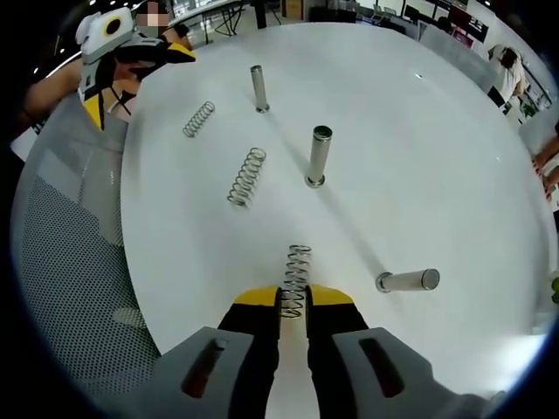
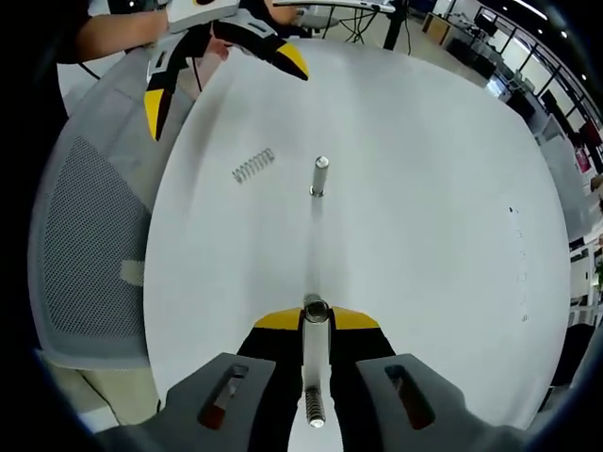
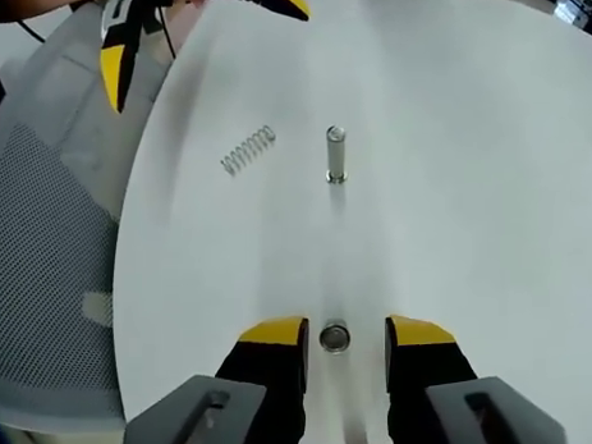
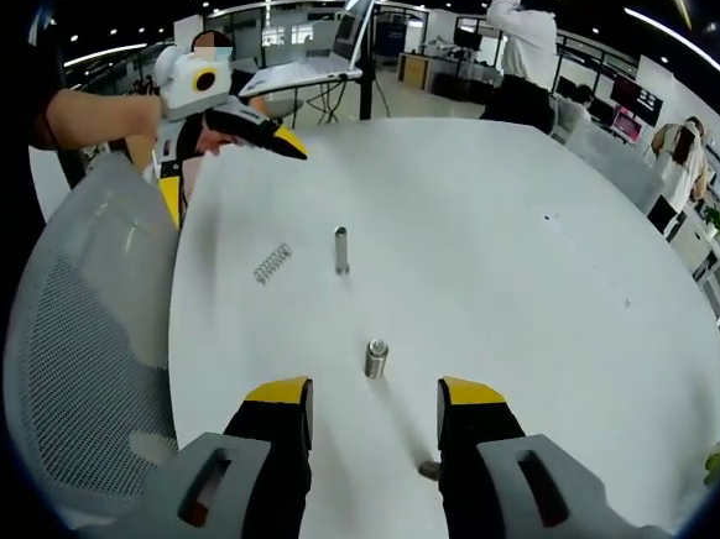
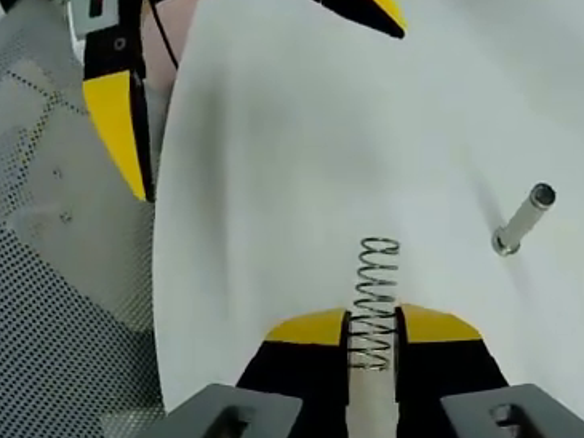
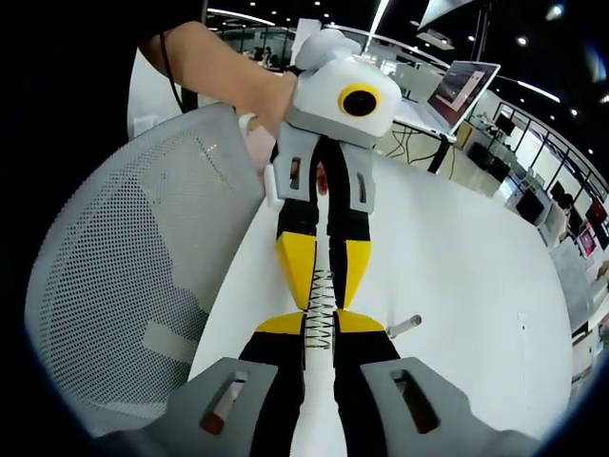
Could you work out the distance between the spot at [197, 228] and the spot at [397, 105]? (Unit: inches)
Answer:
9.6
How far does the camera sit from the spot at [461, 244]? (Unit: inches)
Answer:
13.5
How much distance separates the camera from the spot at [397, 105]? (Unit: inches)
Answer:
4.4
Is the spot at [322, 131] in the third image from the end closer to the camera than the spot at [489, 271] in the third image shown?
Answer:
No
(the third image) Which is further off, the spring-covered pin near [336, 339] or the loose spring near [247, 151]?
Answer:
loose spring
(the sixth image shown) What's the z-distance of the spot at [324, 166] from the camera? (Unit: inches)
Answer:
6.8
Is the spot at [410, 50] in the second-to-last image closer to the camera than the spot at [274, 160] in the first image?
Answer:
No
